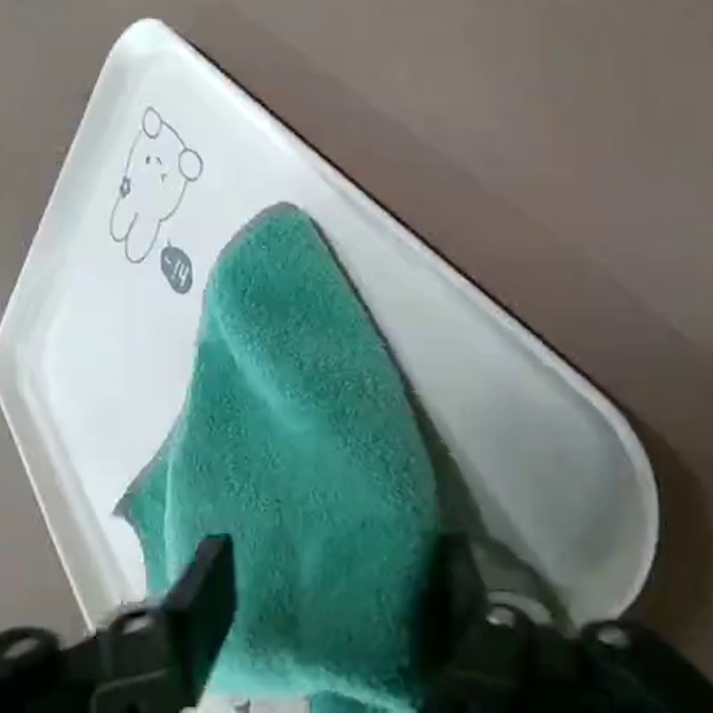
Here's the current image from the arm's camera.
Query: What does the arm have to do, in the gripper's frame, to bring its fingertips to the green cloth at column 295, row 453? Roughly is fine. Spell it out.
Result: one centimetre left, two centimetres up, one centimetre forward
